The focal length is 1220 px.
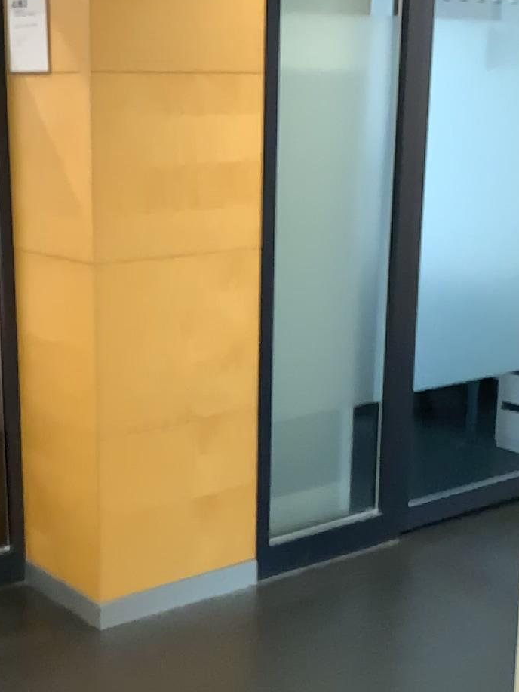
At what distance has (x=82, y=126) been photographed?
128 inches

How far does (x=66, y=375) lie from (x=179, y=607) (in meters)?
0.77

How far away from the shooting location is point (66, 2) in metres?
3.27

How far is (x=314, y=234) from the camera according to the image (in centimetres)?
403

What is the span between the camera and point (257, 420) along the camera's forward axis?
377 centimetres

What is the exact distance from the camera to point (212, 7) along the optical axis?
135 inches

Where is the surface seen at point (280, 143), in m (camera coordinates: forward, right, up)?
(3.73, 0.06, 0.61)

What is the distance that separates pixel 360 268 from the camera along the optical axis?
13.4 feet

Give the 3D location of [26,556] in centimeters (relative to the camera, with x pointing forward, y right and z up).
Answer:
(381, -74, -67)

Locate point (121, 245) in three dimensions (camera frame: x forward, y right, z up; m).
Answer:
(3.36, -0.38, 0.28)

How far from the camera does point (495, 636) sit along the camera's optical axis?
351cm

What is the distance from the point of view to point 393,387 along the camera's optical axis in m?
4.13

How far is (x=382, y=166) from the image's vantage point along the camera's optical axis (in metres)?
3.98
